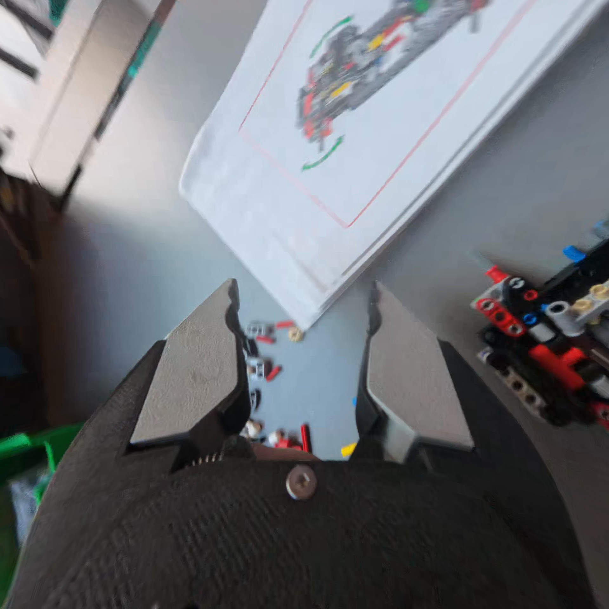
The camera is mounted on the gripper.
The 3D distance between the tan gear @ column 295, row 334 and the spot at pixel column 261, row 83 comes to 0.199 meters.
Going straight from the open instruction booklet @ column 345, row 164 to the green bin @ column 29, row 441 covers 0.278 meters.
Looking through the camera, the partly built model @ column 543, row 345 is about 0.120 meters away.
By my estimate, the open instruction booklet @ column 345, row 164 is 0.173 meters from the camera.
Of the grey table @ column 138, row 263 and the green bin @ column 29, row 441, the one farther from the camera is the grey table.
